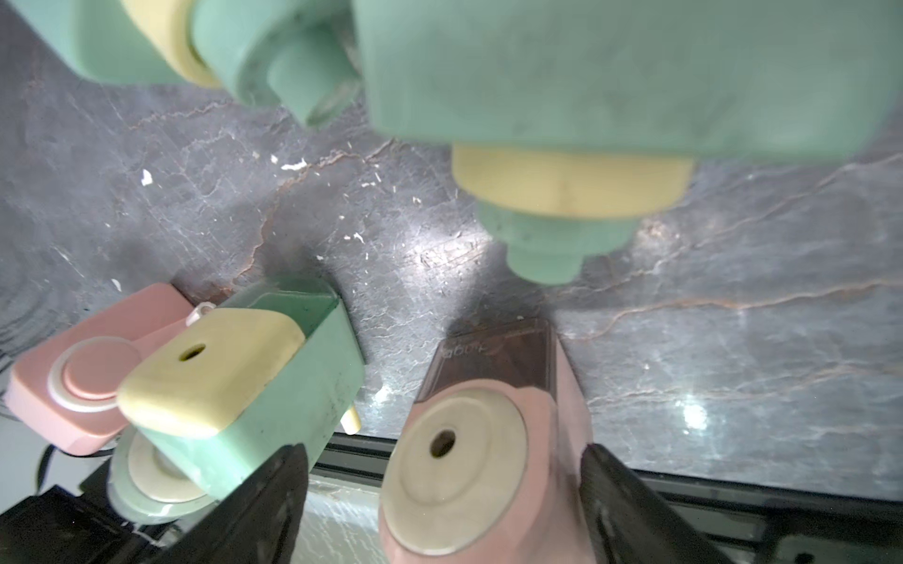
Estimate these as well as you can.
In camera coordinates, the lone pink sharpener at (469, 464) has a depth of eighty-seven millimetres.
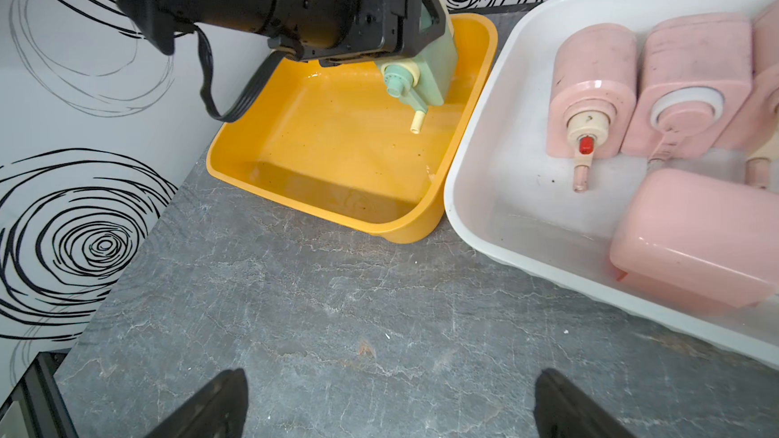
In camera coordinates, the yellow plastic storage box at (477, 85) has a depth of two hundred seventy-two millimetres.
